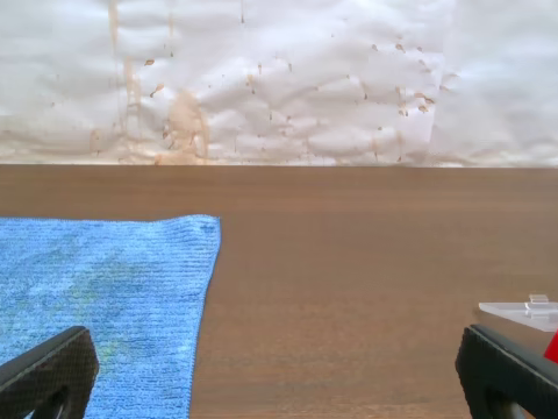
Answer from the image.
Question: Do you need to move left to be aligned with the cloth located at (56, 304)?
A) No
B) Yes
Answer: B

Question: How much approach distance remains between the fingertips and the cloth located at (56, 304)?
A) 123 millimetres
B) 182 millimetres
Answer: B

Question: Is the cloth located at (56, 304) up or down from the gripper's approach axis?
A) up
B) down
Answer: B

